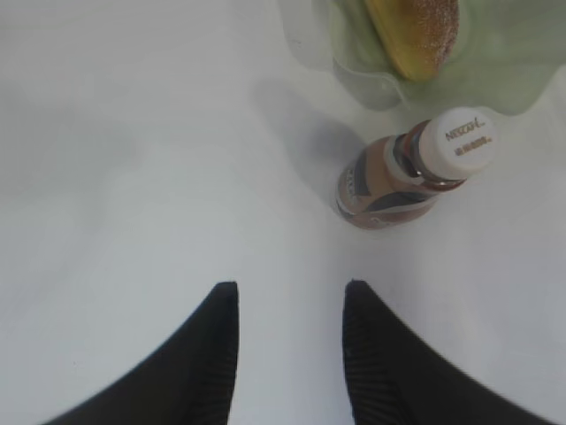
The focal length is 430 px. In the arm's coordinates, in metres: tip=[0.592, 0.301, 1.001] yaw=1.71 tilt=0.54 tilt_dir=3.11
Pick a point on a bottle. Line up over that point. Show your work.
Bottle: pixel (400, 174)
Where the gripper would land: (257, 283)
Gap right in the image ≈ 0.073 m
Gap up in the image ≈ 0.064 m
Image right, in the arm's axes = (cos(yaw), sin(yaw)) = (cos(1.71), sin(1.71)) = (-0.139, 0.990)
Image up, in the arm's axes = (-sin(yaw), cos(yaw)) = (-0.990, -0.139)
Move = gap right * image right + gap up * image up = 0.073 * (-0.139, 0.990) + 0.064 * (-0.990, -0.139) = (-0.074, 0.063) m
Target = tip + move = (0.592, 0.301) + (-0.074, 0.063) = (0.518, 0.364) m
Length of the move = sqrt((-0.074)^2 + 0.063^2) = 0.097 m
Lined up already (within 0.02 m)? 0.097 >= 0.02, so no
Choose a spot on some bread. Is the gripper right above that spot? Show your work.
Bread: pixel (417, 30)
Where the gripper would land: (257, 283)
Gap right in the image ≈ 0.112 m
Gap up in the image ≈ 0.187 m
Image right, in the arm's axes = (cos(yaw), sin(yaw)) = (cos(1.71), sin(1.71)) = (-0.139, 0.990)
Image up, in the arm's axes = (-sin(yaw), cos(yaw)) = (-0.990, -0.139)
Move = gap right * image right + gap up * image up = 0.112 * (-0.139, 0.990) + 0.187 * (-0.990, -0.139) = (-0.201, 0.085) m
Target = tip + move = (0.592, 0.301) + (-0.201, 0.085) = (0.391, 0.386) m
Length of the move = sqrt((-0.201)^2 + 0.085^2) = 0.218 m
Lined up (within 0.02 m)? 0.218 >= 0.02, so no
